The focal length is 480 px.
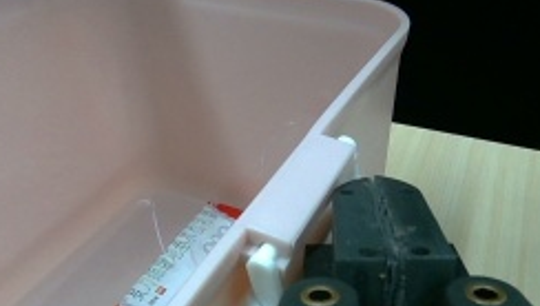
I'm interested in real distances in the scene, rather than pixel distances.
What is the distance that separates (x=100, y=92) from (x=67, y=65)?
0.070 ft

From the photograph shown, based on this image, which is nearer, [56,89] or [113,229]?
[56,89]

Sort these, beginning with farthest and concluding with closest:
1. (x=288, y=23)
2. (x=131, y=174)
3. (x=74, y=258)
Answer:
(x=131, y=174)
(x=74, y=258)
(x=288, y=23)

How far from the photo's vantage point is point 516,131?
72.4cm

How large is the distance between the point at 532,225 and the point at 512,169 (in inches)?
1.97

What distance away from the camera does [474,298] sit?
6.3cm

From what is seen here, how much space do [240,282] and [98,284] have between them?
0.606 ft

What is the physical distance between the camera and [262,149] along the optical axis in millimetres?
239

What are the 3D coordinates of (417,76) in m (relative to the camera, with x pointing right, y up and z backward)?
(0.238, 0.123, -0.758)

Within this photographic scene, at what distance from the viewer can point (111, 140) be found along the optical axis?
26.3cm

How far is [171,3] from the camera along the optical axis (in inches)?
8.59

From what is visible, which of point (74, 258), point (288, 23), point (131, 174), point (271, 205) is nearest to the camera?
point (271, 205)

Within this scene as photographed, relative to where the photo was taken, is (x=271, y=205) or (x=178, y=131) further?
(x=178, y=131)

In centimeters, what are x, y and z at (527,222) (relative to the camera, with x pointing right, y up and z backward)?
(14.3, -3.9, -24.9)

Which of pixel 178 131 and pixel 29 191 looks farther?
pixel 178 131

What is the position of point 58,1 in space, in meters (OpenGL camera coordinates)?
(-0.090, 0.065, -0.223)

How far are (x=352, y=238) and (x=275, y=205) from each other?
0.014 meters

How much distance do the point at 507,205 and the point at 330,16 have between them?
16.0 cm

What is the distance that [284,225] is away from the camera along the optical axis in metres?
0.073

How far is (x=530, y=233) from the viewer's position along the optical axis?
0.242 metres

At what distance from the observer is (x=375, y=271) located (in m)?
0.072

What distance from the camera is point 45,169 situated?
0.234 meters
